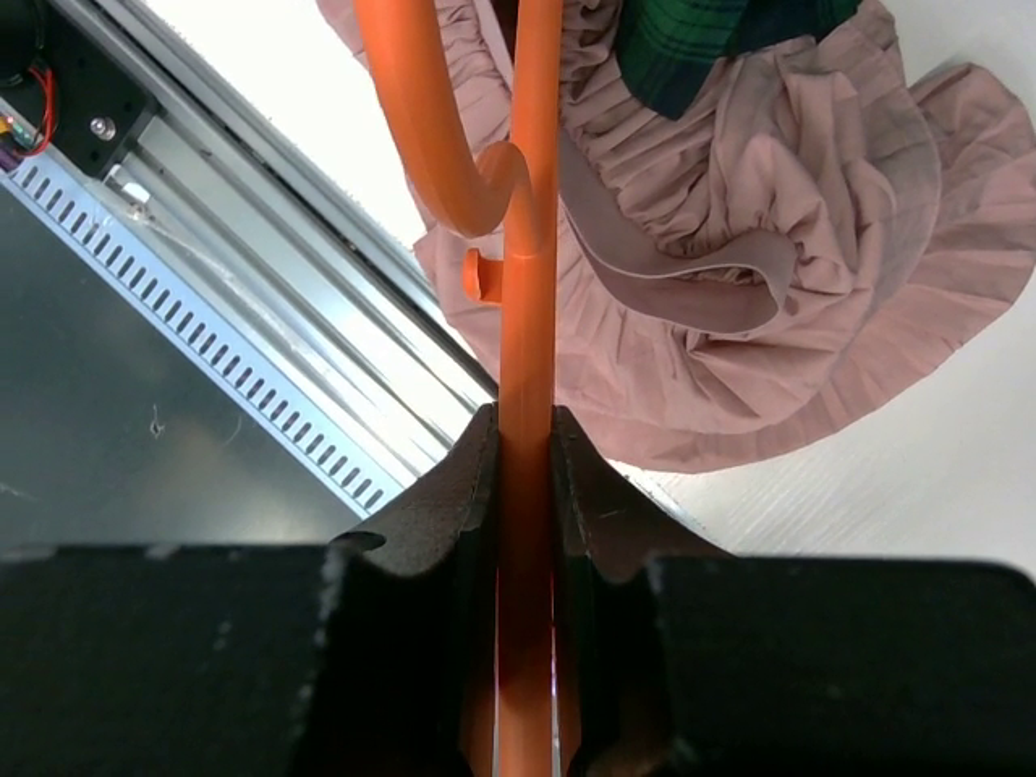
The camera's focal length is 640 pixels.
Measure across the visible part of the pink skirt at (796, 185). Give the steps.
True size ≈ 23.9 cm
Opposite edges: (796, 41), (796, 447)
Apparent size = 447 - 41 = 406 px
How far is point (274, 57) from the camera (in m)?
0.422
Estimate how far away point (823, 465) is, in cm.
41.5
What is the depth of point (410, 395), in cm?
44.4
